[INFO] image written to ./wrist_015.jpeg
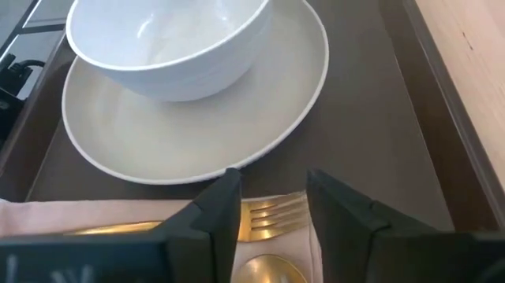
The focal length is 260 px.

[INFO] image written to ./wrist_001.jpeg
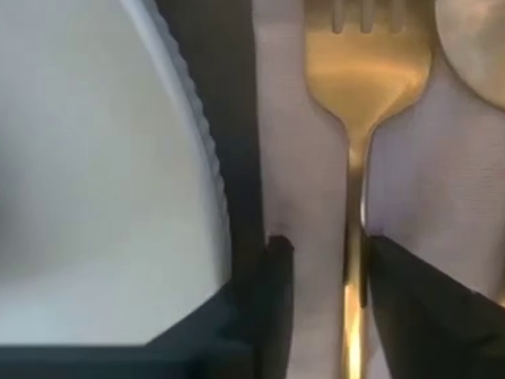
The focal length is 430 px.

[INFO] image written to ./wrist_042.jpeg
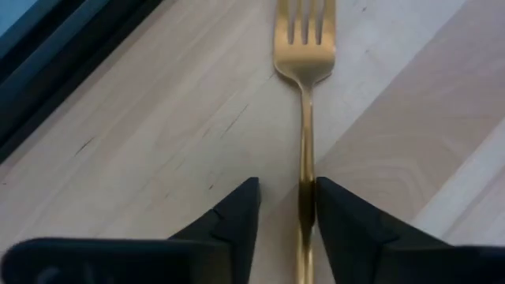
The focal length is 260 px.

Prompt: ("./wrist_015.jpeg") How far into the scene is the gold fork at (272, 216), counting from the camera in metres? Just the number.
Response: 0.161

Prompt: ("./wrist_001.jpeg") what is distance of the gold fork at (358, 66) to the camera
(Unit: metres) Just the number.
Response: 0.088

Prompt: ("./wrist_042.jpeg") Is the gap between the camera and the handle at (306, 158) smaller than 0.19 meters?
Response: Yes

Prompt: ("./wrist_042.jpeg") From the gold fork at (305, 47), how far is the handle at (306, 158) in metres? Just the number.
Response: 0.042

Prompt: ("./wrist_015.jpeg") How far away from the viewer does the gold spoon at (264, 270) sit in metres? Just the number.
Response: 0.147

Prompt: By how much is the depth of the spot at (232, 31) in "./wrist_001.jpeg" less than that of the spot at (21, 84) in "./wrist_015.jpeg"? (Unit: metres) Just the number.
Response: 0.178

